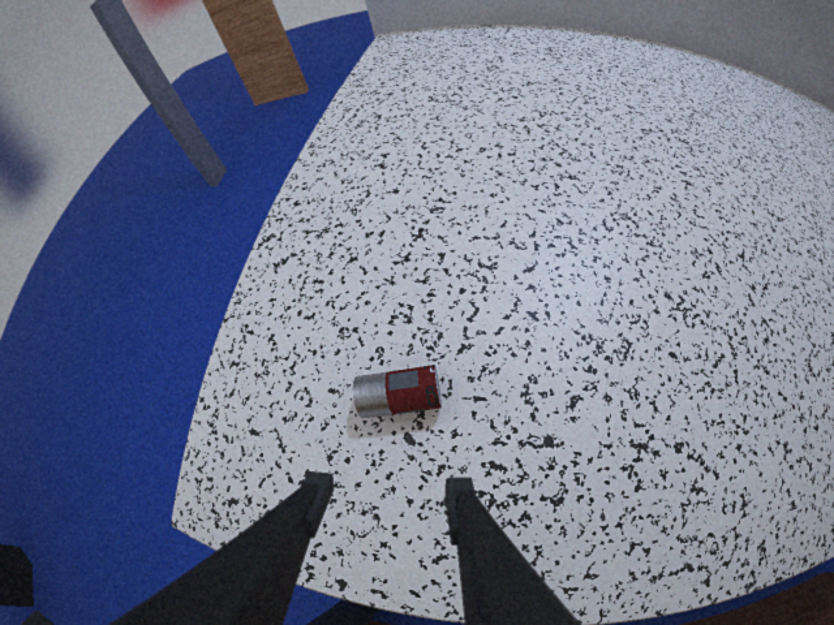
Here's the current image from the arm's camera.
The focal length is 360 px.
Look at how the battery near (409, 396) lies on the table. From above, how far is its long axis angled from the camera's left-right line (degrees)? 6
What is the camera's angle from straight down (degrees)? 29
